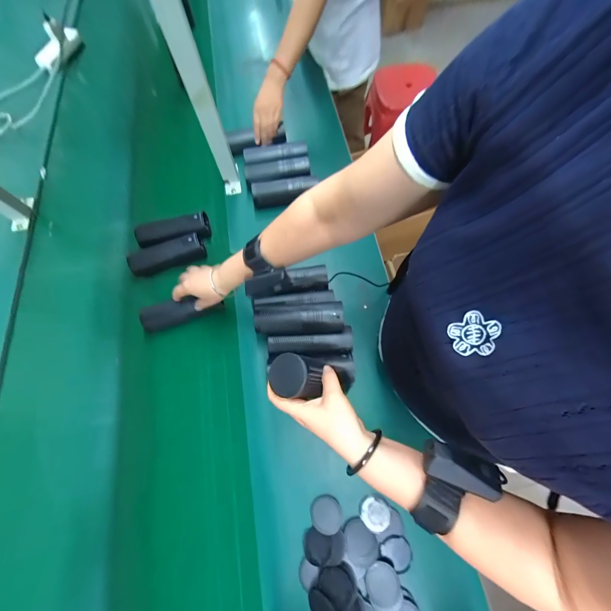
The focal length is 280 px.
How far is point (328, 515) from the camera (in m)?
0.468
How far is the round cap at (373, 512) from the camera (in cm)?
47.1
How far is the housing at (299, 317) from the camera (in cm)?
52.6
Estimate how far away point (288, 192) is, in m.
0.663
